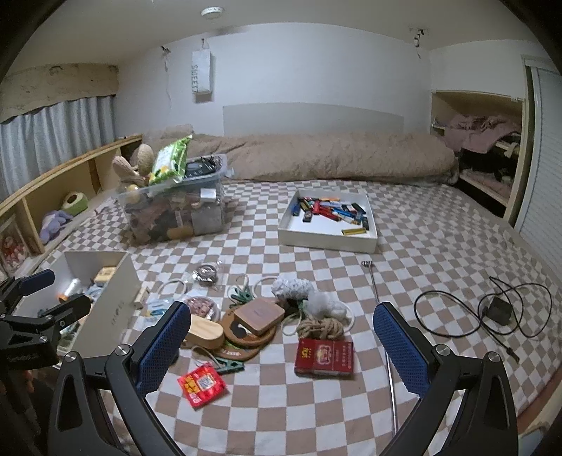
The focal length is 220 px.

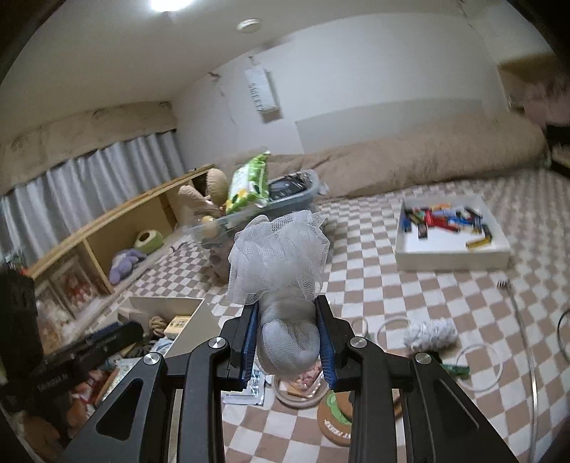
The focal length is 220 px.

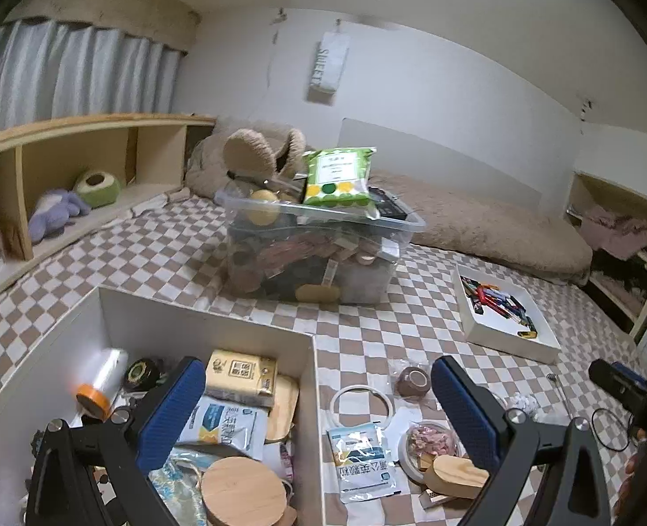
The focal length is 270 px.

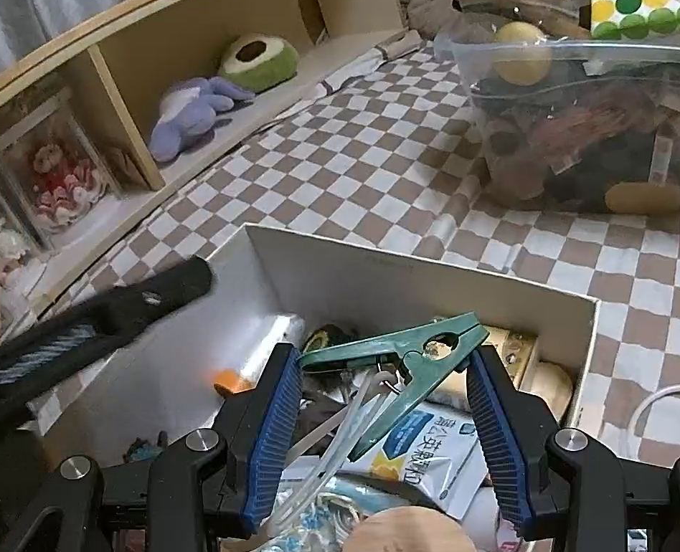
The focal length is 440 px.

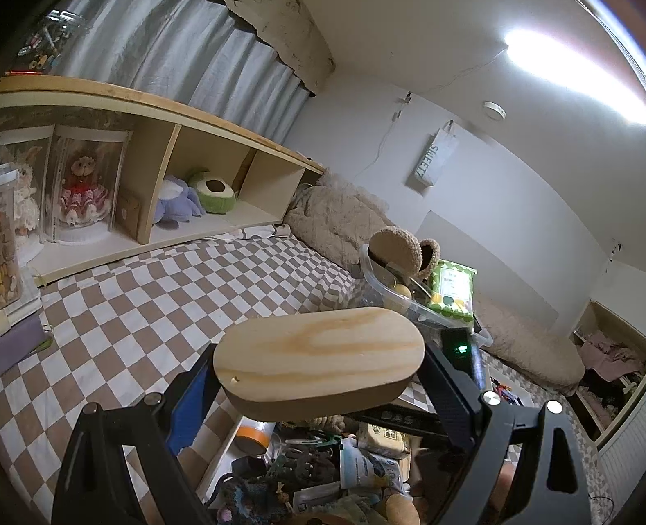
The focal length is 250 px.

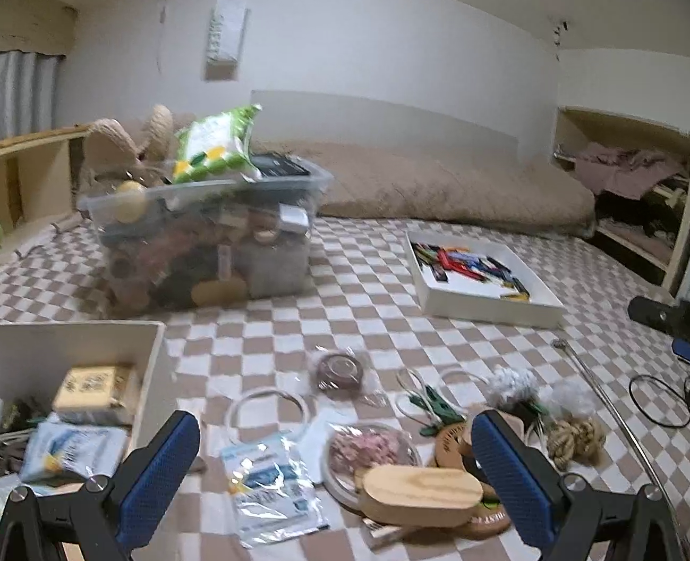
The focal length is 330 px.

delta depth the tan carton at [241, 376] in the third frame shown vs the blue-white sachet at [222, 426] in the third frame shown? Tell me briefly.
I'd say 2.2 inches.
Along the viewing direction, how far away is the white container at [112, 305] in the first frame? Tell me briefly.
The camera is 12.0 inches from the white container at [112, 305] in the first frame.
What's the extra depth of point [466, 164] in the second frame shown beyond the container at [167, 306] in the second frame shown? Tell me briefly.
Something like 8.8 inches.
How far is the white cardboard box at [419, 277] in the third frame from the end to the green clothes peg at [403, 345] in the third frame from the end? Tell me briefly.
Just about 6.2 inches.
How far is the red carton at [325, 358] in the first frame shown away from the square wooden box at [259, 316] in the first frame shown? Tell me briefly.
I'd say 5.3 inches.
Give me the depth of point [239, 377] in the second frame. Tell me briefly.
Estimated at 2.6 inches.
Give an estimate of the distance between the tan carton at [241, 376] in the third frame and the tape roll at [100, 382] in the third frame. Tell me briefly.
Close to 6.7 inches.
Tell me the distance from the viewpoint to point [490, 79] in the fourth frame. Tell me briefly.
Around 14.5 inches.
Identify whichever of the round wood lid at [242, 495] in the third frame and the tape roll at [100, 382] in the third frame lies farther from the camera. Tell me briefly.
The tape roll, I'd say.
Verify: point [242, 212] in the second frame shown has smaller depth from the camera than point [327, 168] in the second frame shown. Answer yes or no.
yes
